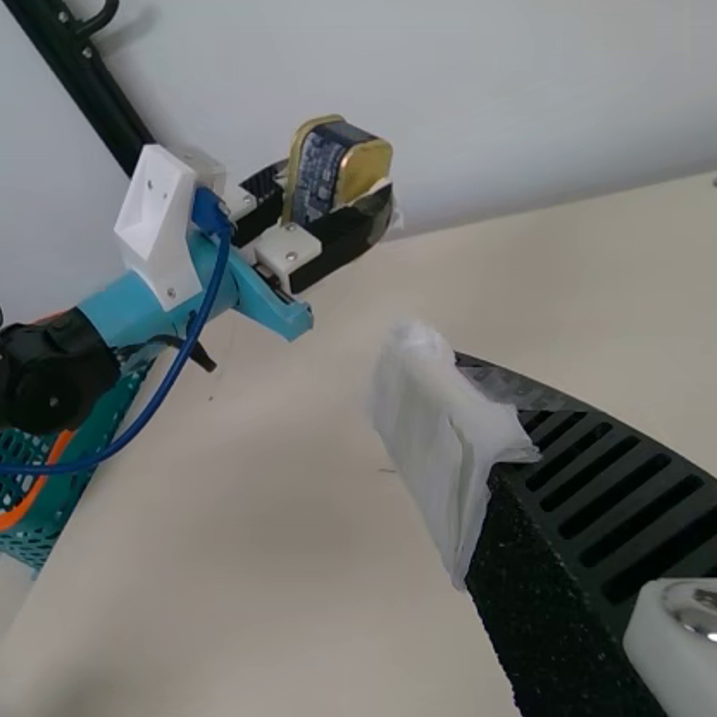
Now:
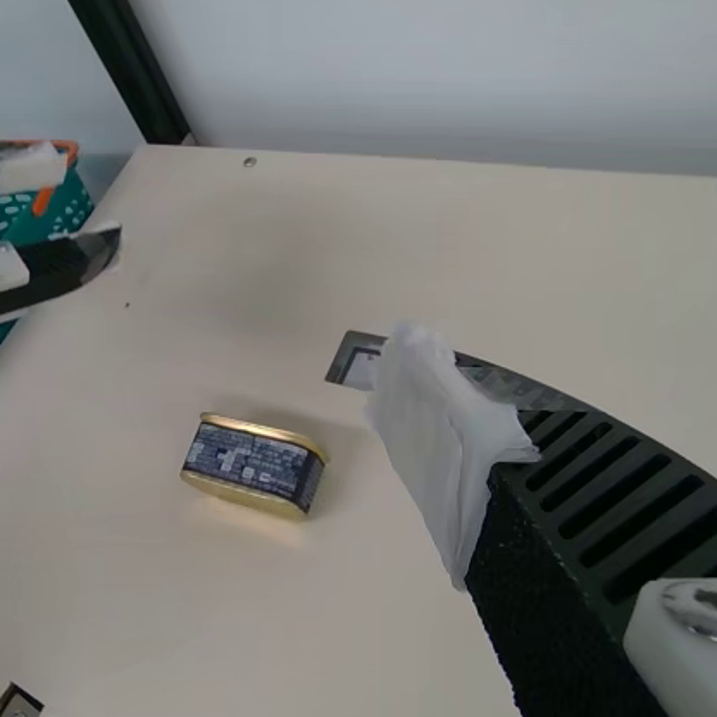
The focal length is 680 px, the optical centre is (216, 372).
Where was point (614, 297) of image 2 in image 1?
[633, 278]
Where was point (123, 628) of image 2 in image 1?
[259, 654]
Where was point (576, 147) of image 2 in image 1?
[567, 191]
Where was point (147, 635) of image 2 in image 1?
[284, 653]
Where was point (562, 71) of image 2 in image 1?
[535, 132]
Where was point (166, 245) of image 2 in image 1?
[236, 346]
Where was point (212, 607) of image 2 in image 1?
[341, 612]
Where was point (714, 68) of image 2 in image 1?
[654, 98]
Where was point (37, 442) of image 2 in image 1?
[149, 523]
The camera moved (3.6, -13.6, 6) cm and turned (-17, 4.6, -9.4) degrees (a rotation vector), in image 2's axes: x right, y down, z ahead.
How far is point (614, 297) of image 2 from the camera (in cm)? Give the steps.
Same point in image 1: (633, 278)
Lens distortion: small
With the camera's turn undone = (633, 278) rotated by (17, -4.6, 9.4) degrees = (614, 138)
Disparity in y = 138 − 297 = -159 px
Pixels from centre = 138 − 372 = -234 px
Depth = (focal length × move down − pixels from centre × move ahead) / disparity = (680 × (-13.6) − (-234) × 6) / (-159) = (-9248 − (-1404)) / (-159) = -7844 / (-159) = 49.3 cm
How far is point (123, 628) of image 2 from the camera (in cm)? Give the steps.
Same point in image 1: (259, 654)
Lens distortion: small
With the camera's turn undone = (259, 654) rotated by (17, -4.6, 9.4) degrees = (176, 437)
Disparity in y = 437 − 628 = -191 px
Pixels from centre = 437 − 372 = 65 px
Depth = (focal length × move down − pixels from centre × move ahead) / disparity = (680 × (-13.6) − 65 × 6) / (-191) = (-9248 − 390) / (-191) = -9638 / (-191) = 50.5 cm
